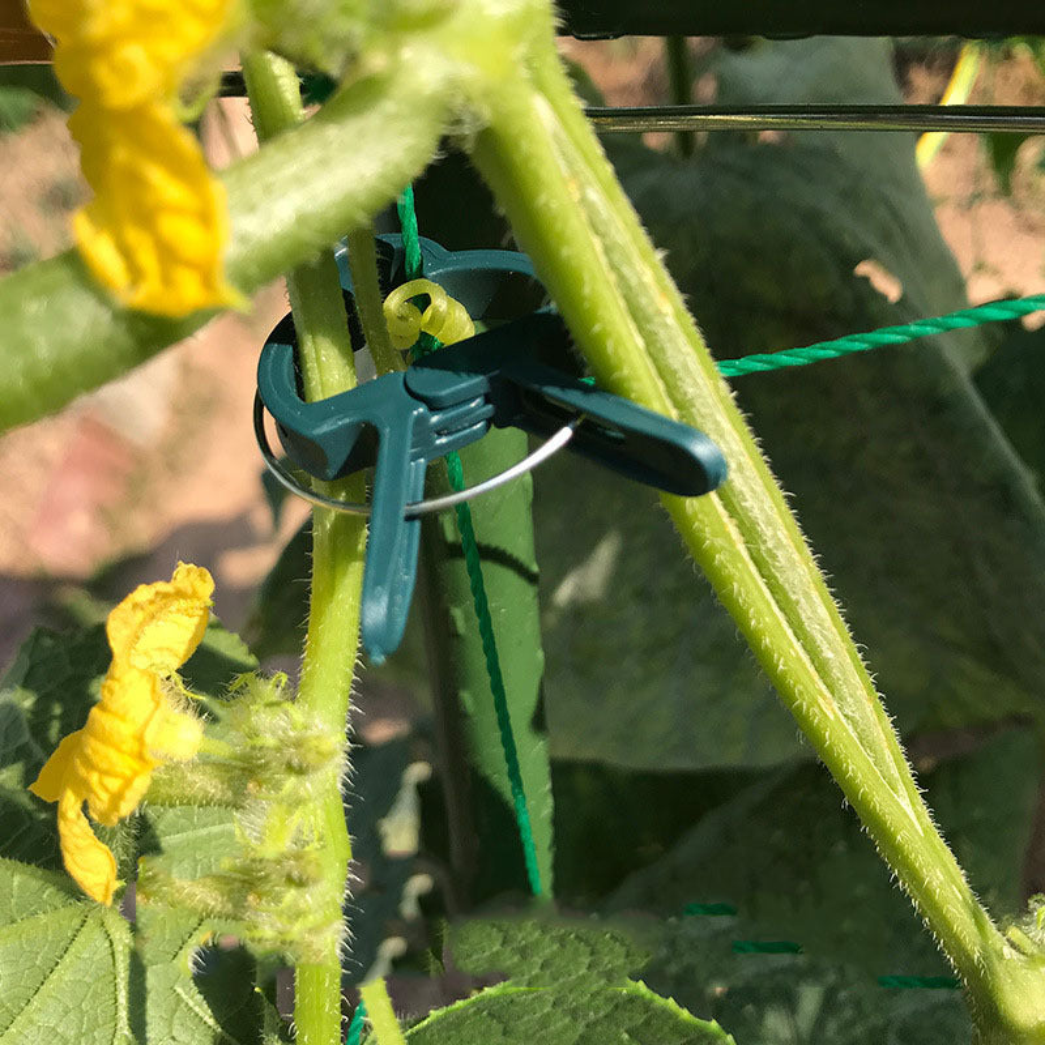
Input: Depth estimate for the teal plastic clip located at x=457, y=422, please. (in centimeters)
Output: around 24.4 cm
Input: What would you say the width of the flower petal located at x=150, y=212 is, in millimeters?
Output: around 16 mm
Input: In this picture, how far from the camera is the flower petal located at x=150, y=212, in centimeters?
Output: around 19.1 cm
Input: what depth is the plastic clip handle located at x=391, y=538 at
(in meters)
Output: around 0.231 m
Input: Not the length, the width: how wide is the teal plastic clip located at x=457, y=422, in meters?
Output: around 0.054 m
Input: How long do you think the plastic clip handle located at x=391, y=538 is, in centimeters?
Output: around 3.2 cm
